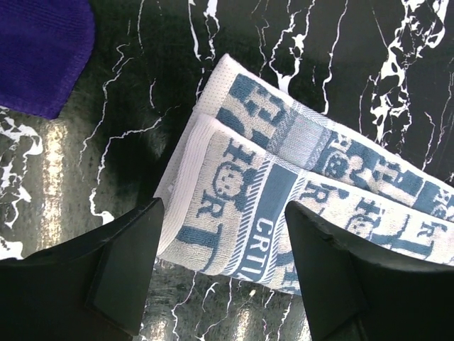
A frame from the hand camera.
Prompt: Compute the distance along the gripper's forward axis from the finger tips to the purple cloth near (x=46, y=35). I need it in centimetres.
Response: approx. 5.0cm

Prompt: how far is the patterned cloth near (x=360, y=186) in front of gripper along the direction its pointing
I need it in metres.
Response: approx. 0.063m

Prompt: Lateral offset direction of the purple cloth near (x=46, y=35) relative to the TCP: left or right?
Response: left

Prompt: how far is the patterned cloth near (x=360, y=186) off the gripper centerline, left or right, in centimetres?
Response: right 11.5cm

